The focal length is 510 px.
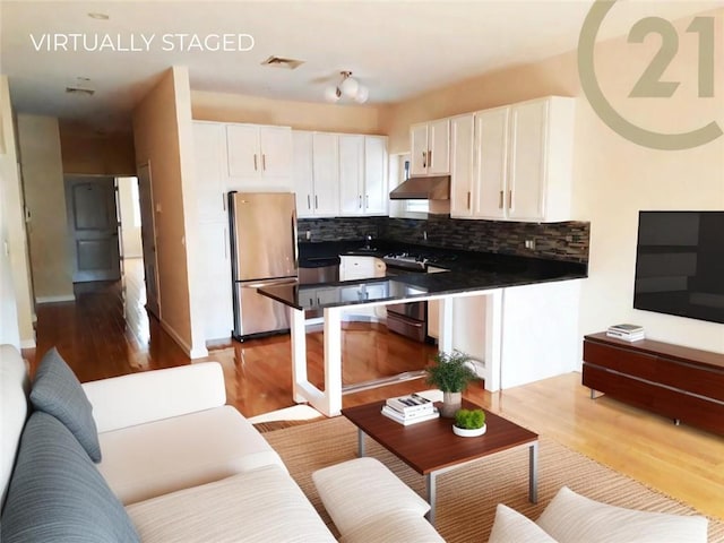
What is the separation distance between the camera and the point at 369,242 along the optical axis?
6691 mm

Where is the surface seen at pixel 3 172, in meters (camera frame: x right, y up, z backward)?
(-3.25, 0.90, -4.68)

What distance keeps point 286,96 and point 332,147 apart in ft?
2.50

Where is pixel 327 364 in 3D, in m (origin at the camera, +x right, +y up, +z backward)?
(-0.23, -0.62, -3.42)

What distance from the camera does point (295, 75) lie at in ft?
15.7

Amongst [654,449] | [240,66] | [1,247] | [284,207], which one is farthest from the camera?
[284,207]

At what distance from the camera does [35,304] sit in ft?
23.1

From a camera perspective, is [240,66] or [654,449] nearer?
[654,449]

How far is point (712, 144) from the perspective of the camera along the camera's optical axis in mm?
3314

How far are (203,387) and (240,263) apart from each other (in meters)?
2.89

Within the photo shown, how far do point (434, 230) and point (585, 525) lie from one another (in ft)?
14.0

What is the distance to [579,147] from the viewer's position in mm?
4102

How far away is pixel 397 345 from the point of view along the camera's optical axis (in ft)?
17.0

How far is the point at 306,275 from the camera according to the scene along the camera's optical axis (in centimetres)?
589

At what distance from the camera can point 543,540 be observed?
1.50m

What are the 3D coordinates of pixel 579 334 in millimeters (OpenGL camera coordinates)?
(1798, -518, -4250)

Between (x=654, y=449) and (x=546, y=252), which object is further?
(x=546, y=252)

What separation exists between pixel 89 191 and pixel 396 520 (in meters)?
9.50

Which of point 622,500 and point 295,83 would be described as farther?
point 295,83

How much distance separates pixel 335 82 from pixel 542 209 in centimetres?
237

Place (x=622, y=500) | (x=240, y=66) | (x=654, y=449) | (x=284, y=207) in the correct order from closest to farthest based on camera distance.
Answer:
(x=622, y=500) → (x=654, y=449) → (x=240, y=66) → (x=284, y=207)

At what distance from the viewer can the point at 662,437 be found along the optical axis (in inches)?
123

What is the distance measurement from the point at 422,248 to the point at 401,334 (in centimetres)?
113
